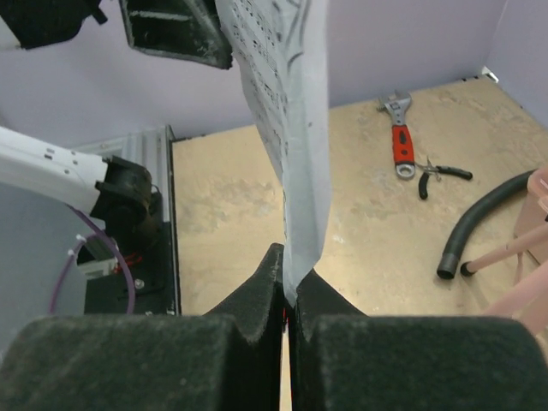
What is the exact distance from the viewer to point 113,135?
78.9 cm

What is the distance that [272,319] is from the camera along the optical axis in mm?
75

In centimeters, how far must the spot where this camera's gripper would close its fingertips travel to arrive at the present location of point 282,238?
44.0

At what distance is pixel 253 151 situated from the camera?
73.4 centimetres

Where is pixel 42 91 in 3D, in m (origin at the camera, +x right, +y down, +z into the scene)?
(-0.422, -0.208, 0.693)

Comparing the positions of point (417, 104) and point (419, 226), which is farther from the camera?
point (417, 104)

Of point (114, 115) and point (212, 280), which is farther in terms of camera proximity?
point (114, 115)

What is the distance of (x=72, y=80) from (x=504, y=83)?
2.895 ft

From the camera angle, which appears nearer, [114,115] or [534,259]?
[534,259]

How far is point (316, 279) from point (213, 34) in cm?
16.2

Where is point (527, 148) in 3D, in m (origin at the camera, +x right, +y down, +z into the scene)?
(0.461, -0.104, 0.652)

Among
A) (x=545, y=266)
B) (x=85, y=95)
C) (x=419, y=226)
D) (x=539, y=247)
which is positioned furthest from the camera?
(x=85, y=95)

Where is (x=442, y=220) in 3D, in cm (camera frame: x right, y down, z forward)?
(26.5, 2.4, 57.3)

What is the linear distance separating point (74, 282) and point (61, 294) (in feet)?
0.076

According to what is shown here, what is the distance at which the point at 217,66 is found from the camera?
0.711ft

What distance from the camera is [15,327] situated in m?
0.531

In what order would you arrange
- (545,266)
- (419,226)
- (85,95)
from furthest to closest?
(85,95) > (419,226) > (545,266)

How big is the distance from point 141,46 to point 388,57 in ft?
2.176

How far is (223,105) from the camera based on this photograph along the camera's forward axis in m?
0.791

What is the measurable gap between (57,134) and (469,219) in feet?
2.549

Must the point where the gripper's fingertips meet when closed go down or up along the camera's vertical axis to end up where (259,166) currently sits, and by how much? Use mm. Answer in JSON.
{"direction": "up", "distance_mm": 90}

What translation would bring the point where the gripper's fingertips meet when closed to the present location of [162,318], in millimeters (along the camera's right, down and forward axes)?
(-15, -7, -115)

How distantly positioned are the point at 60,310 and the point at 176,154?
348 millimetres

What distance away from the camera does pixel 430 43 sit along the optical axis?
0.777 metres

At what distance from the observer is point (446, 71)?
0.838 m

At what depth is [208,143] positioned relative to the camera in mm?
766

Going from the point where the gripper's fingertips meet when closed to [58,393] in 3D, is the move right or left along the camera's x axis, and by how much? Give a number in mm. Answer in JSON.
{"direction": "left", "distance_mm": 22}
